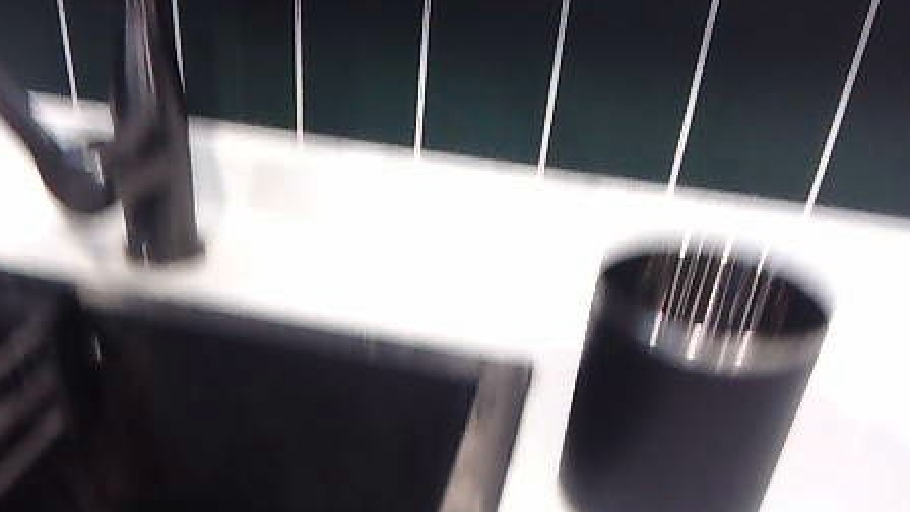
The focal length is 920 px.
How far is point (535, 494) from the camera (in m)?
0.408
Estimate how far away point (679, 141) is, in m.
0.531
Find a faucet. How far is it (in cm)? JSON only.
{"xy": [141, 167], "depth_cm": 49.9}
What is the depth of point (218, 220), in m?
0.613
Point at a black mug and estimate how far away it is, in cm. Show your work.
Location: (673, 391)
Opposite edges: (580, 369), (791, 422)
Size in pixels = sqrt((791 - 580)^2 + (422 - 369)^2) = 218 px
Real size: about 7.9 cm
Depth = focal length * real size / size in pixels = 920 * 7.9 / 218 = 33.3 cm
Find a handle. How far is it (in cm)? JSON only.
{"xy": [86, 192], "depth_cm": 46.9}
